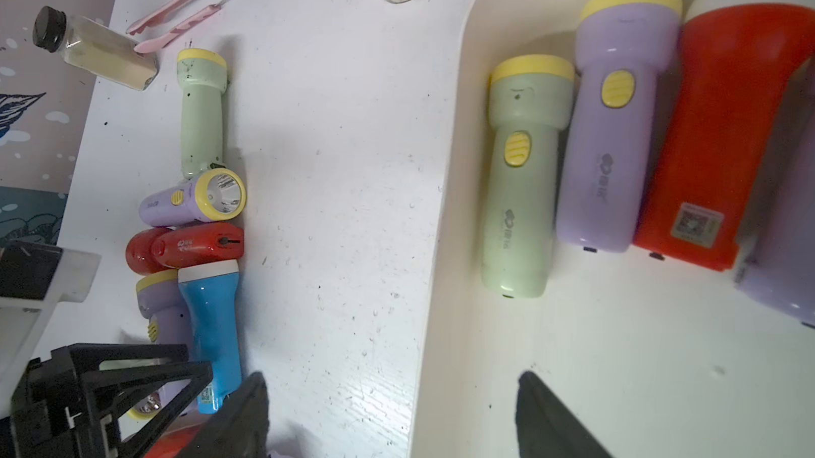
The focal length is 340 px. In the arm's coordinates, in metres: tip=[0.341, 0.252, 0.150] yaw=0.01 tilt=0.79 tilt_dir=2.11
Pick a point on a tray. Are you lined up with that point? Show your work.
Tray: at (592, 368)
Spot straight below the gripper: (492, 324)
Gap right in the picture ≈ 0.053 m
Gap up in the picture ≈ -0.018 m
Picture right, in the arm's axes = (cos(yaw), sin(yaw)) = (cos(0.01), sin(0.01)) = (1.000, 0.010)
Picture up, in the arm's axes = (-sin(yaw), cos(yaw)) = (-0.010, 1.000)
Move = gap right × picture right + gap up × picture up = 0.053 × (1.000, 0.010) + (-0.018) × (-0.010, 1.000) = (0.053, -0.017) m
Goal = tip + move = (0.341, 0.252) + (0.053, -0.017) = (0.394, 0.235) m
Distance to move = √(0.053² + (-0.017)²) = 0.056 m
Lined up (within 0.02 m)? 0.056 ≥ 0.02, so no
